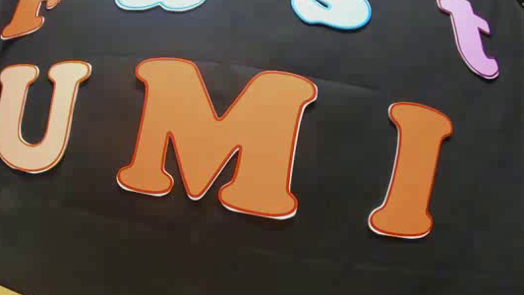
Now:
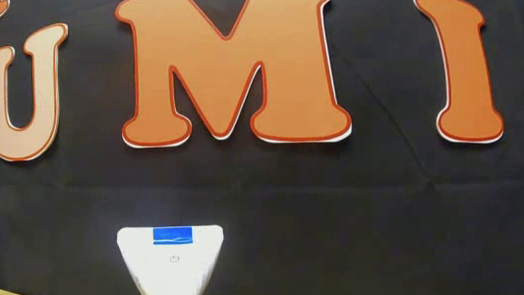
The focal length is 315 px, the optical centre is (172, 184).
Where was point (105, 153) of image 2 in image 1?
[98, 186]
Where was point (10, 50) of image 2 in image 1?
[35, 70]
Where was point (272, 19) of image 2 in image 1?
[260, 111]
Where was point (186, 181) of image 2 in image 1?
[157, 223]
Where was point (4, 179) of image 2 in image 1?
[4, 182]
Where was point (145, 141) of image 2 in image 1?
[134, 186]
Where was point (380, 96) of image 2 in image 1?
[328, 189]
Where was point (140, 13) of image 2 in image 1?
[155, 77]
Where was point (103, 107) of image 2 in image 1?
[106, 149]
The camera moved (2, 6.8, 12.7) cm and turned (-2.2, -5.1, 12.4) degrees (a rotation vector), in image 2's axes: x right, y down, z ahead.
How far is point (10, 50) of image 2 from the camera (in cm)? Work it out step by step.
Same point in image 1: (35, 70)
Lens distortion: too large to triangulate
Depth by eye ≈ 59.4 cm
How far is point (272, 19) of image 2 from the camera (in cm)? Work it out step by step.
Same point in image 1: (260, 111)
Lens distortion: too large to triangulate
Depth by eye ≈ 39.1 cm
